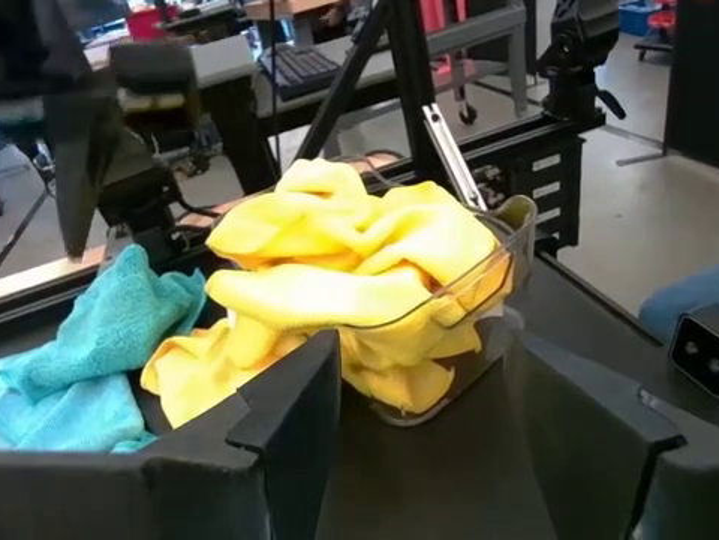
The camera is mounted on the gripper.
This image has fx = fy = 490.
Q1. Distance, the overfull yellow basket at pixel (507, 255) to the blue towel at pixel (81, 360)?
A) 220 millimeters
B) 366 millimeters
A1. B

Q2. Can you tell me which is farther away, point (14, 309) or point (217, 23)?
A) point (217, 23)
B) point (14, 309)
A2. A

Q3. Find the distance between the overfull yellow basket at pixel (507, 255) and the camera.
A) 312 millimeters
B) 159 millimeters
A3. A

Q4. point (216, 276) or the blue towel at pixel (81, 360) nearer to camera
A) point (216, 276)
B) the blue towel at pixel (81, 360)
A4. A

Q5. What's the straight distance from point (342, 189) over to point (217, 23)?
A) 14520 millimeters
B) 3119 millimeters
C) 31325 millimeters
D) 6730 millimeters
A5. B

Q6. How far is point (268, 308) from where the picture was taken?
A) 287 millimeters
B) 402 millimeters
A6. A

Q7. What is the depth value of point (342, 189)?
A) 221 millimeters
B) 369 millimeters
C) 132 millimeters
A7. B

